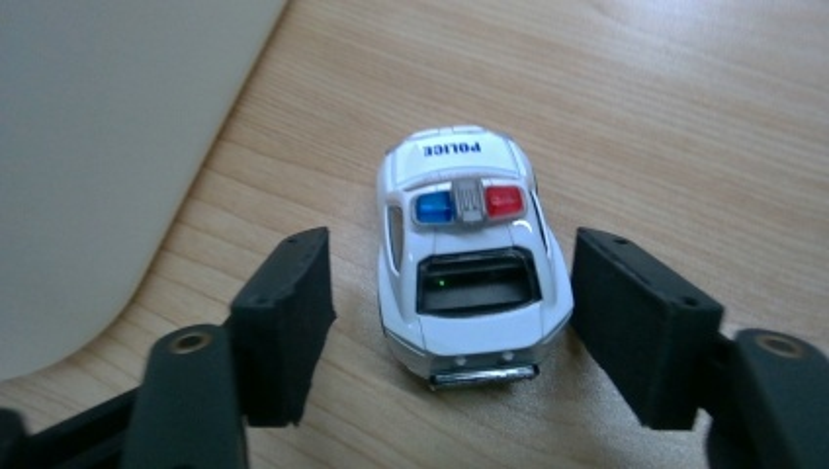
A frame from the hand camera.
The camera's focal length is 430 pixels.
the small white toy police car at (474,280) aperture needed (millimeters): 39
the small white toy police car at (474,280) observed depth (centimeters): 9.0
